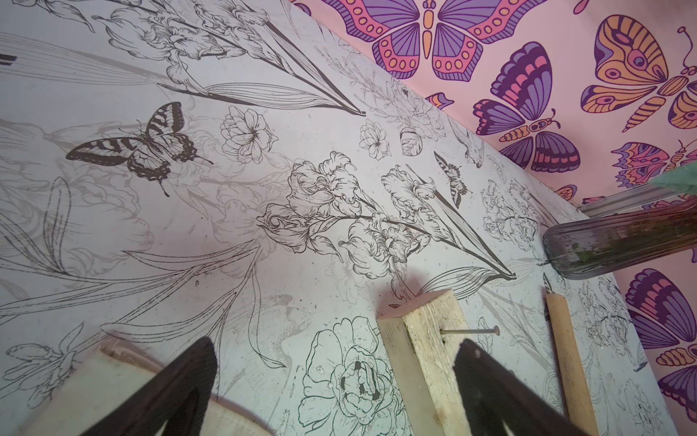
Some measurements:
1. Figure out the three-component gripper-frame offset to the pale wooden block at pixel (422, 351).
Travel 7.4 cm to the right, 10.8 cm down and 7.6 cm forward.
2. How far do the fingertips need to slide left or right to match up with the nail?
10.1 cm to the right, roughly.
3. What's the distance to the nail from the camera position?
That's 23.1 cm.
